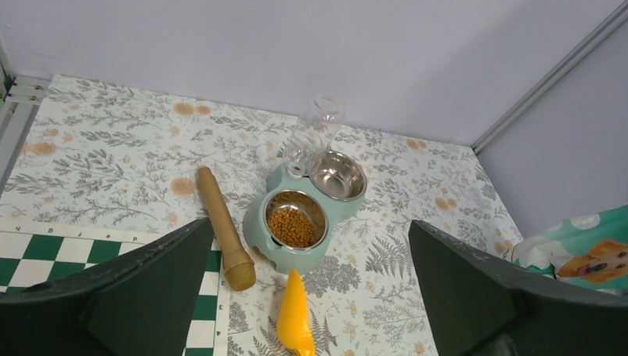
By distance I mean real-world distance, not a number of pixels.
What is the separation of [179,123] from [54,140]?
21.1cm

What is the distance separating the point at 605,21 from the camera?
2.547 ft

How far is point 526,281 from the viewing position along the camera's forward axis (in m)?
0.079

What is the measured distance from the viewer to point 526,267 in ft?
1.993

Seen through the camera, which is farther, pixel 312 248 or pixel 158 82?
pixel 158 82

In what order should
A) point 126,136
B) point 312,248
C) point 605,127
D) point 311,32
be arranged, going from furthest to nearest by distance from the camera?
point 605,127 > point 311,32 > point 126,136 > point 312,248

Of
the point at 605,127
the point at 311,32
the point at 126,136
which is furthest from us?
the point at 605,127

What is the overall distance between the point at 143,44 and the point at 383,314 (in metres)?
0.665

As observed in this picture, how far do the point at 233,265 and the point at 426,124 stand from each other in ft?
2.290

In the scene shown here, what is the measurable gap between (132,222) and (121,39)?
1.122 feet

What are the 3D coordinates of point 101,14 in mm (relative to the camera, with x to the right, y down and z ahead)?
(-365, -280, 576)

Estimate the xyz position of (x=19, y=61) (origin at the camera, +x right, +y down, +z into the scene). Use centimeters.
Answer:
(-54.1, -21.3, 61.5)

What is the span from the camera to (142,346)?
9.0cm

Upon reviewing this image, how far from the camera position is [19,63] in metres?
0.617

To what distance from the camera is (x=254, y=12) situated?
2.046 feet

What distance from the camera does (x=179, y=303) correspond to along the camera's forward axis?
11.3 centimetres

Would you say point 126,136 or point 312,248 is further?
point 126,136

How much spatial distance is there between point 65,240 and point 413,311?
585 mm

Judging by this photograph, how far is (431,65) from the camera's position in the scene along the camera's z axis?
2.611ft

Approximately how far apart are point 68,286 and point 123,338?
1.9 centimetres

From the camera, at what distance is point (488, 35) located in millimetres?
755

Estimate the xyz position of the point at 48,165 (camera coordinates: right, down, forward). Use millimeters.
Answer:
(-423, -19, 532)

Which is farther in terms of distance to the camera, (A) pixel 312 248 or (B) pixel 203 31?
(B) pixel 203 31
